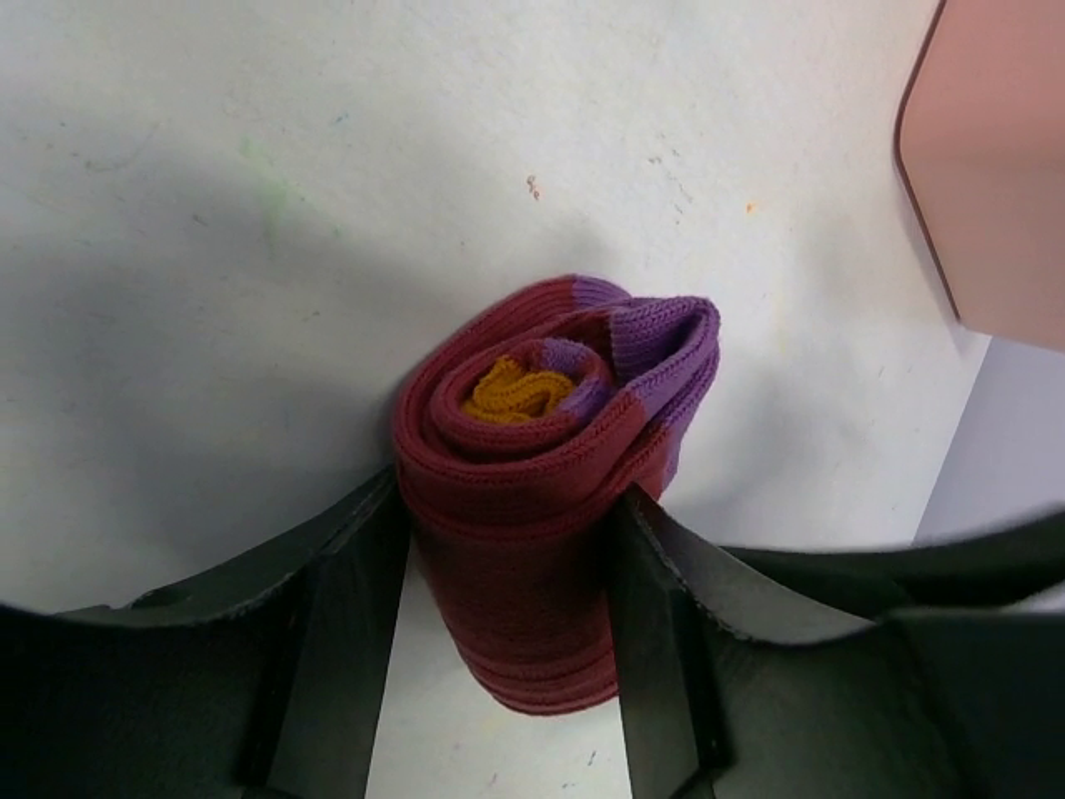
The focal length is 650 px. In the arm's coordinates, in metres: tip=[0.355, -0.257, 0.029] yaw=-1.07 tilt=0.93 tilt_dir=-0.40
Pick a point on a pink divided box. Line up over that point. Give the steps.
Pink divided box: at (982, 117)
Where the gripper would land: (448, 454)
Offset right in the picture ~ 0.255 m
Offset up in the picture ~ 0.089 m
Picture right, in the arm's axes = (cos(yaw), sin(yaw)) = (cos(-1.07), sin(-1.07)) = (0.480, -0.877)
Picture up, in the arm's axes = (-sin(yaw), cos(yaw)) = (0.877, 0.480)
Move = offset right * picture right + offset up * picture up = 0.255 * (0.480, -0.877) + 0.089 * (0.877, 0.480) = (0.200, -0.181) m
Goal = tip + move = (0.355, -0.257) + (0.200, -0.181) = (0.555, -0.438) m
Length of the move = sqrt(0.200**2 + (-0.181)**2) = 0.270 m
Lined up to begin with (within 0.02 m)? 0.270 >= 0.02, so no
